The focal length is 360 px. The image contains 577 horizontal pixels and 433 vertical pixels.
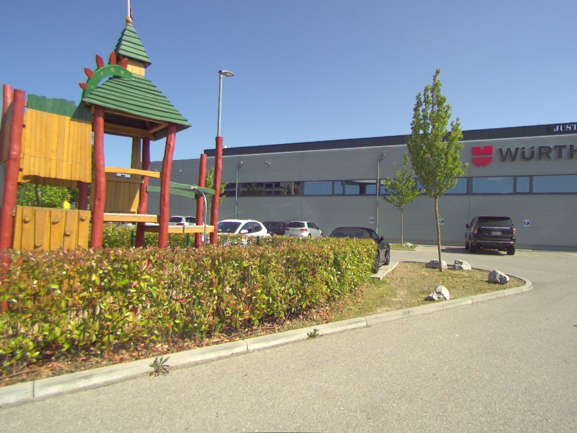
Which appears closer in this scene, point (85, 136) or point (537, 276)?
point (85, 136)

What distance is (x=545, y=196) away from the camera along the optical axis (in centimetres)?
2224

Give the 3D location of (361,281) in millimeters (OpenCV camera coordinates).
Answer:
(1737, 1498, 8453)

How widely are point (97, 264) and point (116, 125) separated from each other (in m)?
5.02

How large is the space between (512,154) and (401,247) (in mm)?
10368

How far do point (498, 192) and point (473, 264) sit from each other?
13745 mm

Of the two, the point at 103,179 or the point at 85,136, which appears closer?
the point at 85,136

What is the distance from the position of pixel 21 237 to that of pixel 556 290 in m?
10.6

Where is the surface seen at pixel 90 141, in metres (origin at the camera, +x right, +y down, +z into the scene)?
(-3.35, -1.21, 5.97)

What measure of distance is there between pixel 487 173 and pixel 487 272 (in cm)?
1683

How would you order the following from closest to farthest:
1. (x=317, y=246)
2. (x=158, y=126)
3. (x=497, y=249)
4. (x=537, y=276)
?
(x=317, y=246), (x=158, y=126), (x=537, y=276), (x=497, y=249)

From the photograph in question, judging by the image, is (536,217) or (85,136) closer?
(85,136)

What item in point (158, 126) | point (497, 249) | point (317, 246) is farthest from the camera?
point (497, 249)

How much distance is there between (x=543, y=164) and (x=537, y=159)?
18.5 inches

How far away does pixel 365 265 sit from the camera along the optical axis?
8.14 metres

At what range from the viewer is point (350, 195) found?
2692 centimetres

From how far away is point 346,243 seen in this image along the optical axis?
668cm

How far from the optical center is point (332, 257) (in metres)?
6.09

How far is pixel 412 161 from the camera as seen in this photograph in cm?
1119

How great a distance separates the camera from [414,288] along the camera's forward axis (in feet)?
26.6

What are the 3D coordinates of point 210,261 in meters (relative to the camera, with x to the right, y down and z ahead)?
(-0.90, 0.50, 4.10)

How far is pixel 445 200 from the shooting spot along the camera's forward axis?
960 inches

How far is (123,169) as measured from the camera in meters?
6.38
